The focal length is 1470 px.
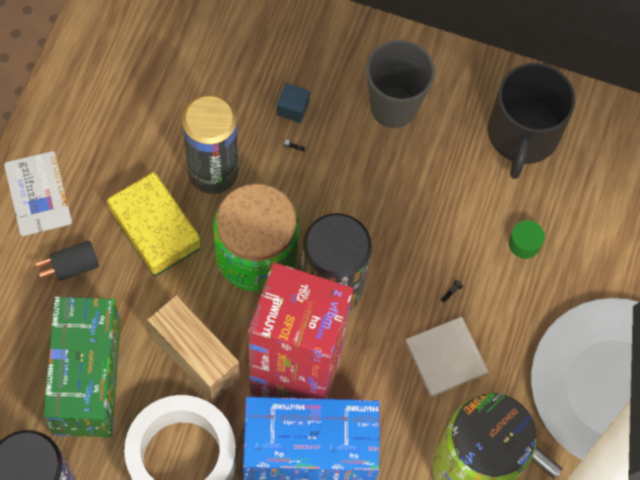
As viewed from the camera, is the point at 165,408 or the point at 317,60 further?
the point at 317,60

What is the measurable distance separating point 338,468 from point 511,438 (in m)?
0.166

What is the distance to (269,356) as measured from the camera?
52.37 inches

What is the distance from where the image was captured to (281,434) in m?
1.373

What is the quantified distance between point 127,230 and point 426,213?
313mm

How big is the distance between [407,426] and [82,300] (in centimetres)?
34.4

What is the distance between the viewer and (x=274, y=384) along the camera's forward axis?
141.1cm

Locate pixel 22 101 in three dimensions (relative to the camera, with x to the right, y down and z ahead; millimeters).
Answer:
(-319, -148, 1577)

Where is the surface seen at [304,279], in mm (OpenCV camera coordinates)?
(-14, 35, 1292)

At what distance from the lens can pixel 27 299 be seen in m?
1.498

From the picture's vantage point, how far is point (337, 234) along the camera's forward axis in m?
1.405

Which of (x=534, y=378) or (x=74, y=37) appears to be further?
(x=74, y=37)

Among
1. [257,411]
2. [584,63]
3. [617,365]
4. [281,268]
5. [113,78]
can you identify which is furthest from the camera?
[584,63]

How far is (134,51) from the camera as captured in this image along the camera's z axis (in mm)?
1604

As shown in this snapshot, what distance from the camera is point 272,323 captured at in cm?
127.6

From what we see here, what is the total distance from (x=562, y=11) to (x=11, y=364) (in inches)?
30.88

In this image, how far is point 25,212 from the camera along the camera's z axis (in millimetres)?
1531
